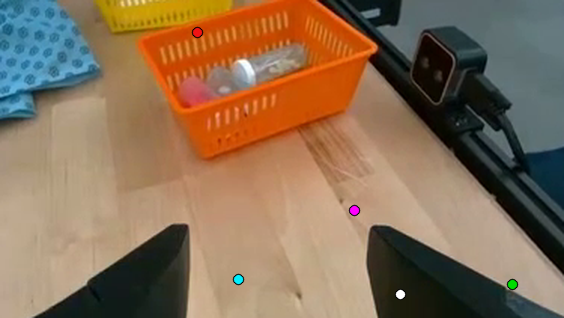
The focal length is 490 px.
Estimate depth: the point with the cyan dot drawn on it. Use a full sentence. The point with the cyan dot drawn on it has a depth from the camera of 12.4 in.
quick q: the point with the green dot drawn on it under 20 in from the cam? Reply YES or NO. YES
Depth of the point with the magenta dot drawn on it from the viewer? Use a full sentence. In camera coordinates, the point with the magenta dot drawn on it has a depth of 13.8 in.
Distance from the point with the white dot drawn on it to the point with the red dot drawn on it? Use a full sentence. The vector from the point with the red dot drawn on it to the point with the white dot drawn on it has a length of 13.6 in.
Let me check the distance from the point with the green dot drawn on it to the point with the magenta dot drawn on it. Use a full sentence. The vector from the point with the green dot drawn on it to the point with the magenta dot drawn on it has a length of 4.1 in.
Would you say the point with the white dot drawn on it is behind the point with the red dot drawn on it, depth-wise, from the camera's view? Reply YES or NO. NO
